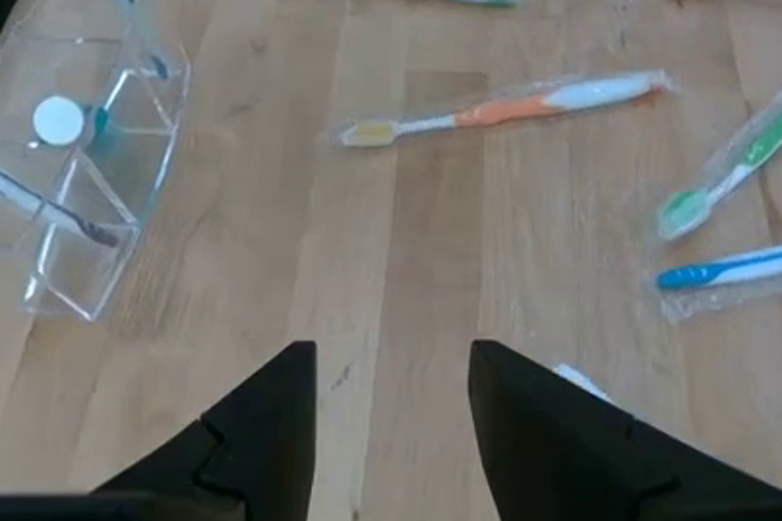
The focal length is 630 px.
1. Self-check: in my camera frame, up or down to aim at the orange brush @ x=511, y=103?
up
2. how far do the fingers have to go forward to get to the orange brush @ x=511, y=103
about 26.6 centimeters
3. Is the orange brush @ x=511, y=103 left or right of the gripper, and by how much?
right: 9.1 centimeters
